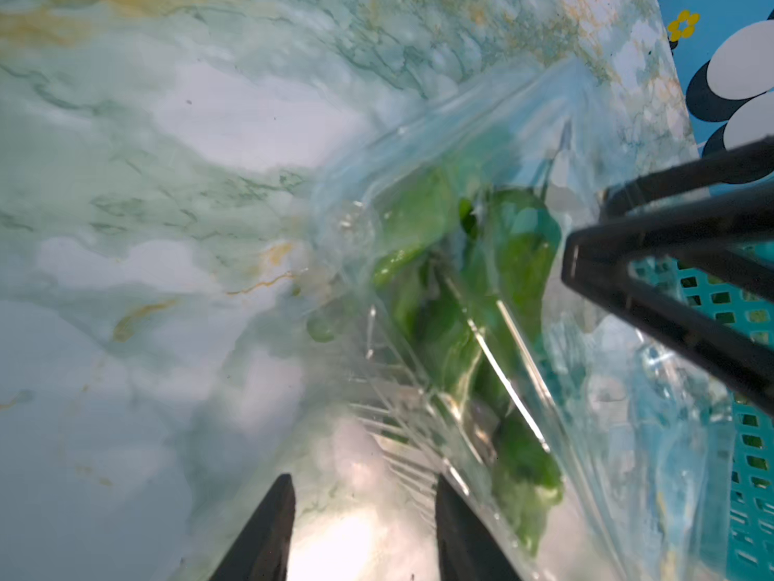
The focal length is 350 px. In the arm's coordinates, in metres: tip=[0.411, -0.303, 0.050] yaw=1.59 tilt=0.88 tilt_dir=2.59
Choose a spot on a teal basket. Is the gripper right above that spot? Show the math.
Teal basket: pixel (771, 461)
Spot straight below the gripper: (305, 467)
Offset right in the picture ≈ 0.252 m
Offset up in the picture ≈ -0.016 m
Picture right, in the arm's axes = (cos(yaw), sin(yaw)) = (cos(1.59), sin(1.59)) = (-0.019, 1.000)
Picture up, in the arm's axes = (-sin(yaw), cos(yaw)) = (-1.000, -0.019)
Move = offset right × picture right + offset up × picture up = 0.252 × (-0.019, 1.000) + (-0.016) × (-1.000, -0.019) = (0.011, 0.252) m
Goal = tip + move = (0.411, -0.303) + (0.011, 0.252) = (0.422, -0.051) m
Length of the move = √(0.011² + 0.252²) = 0.252 m
Lined up (within 0.02 m)? 0.252 ≥ 0.02, so no
